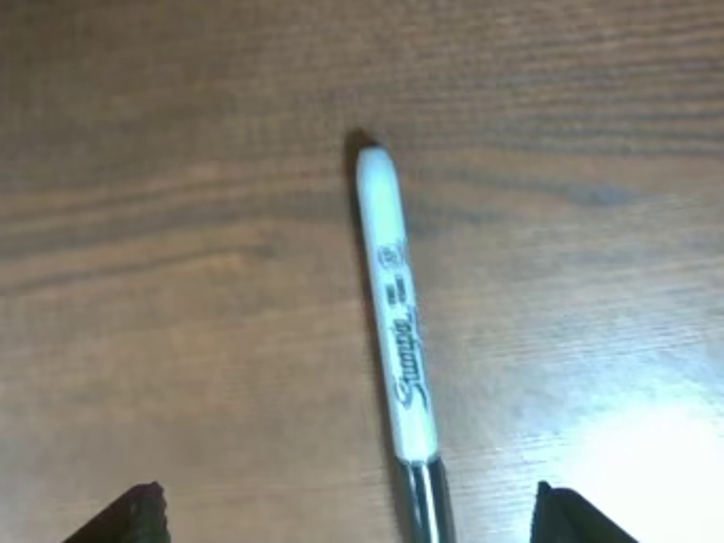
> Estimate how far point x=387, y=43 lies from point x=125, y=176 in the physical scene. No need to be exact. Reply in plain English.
They're about 8 cm apart.
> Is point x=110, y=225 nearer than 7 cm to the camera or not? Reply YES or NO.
NO.
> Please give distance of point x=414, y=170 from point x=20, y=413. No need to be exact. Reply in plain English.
It comes to 13 cm.
